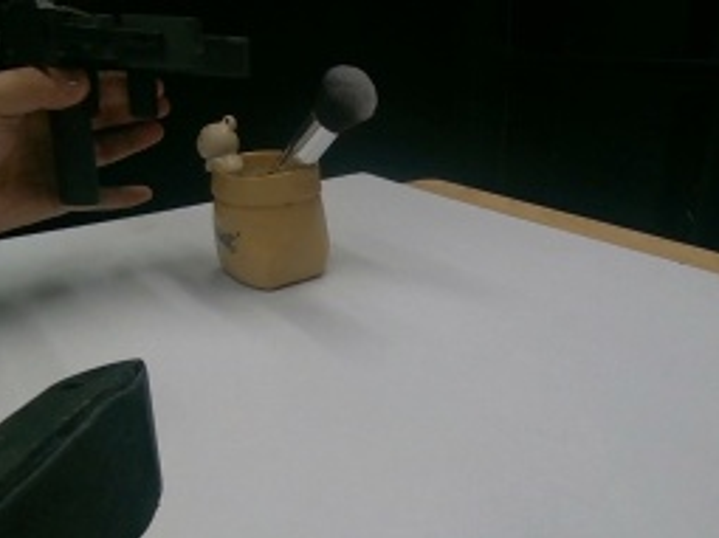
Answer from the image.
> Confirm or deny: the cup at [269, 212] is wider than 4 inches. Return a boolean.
false
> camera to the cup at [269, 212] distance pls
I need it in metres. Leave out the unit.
0.389
